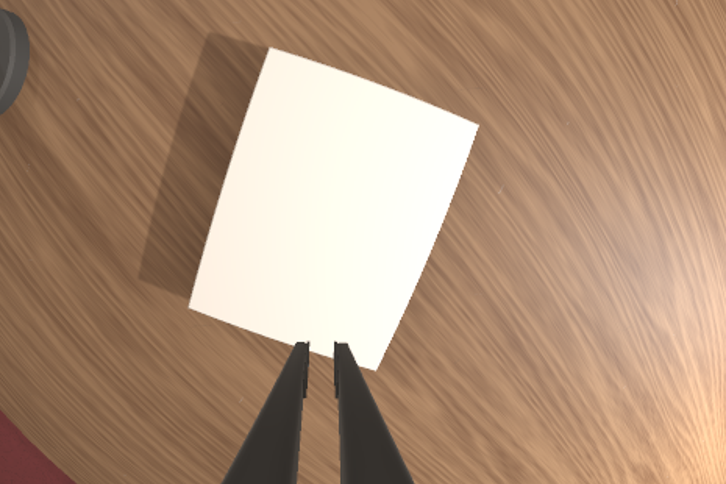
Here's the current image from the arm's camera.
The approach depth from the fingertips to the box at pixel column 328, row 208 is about 0.10 m.
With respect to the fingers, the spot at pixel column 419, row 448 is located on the right.
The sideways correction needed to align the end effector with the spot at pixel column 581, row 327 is 0.20 m to the right.
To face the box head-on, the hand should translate 0.00 m to the right and 0.03 m up.
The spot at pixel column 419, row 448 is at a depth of 0.29 m.
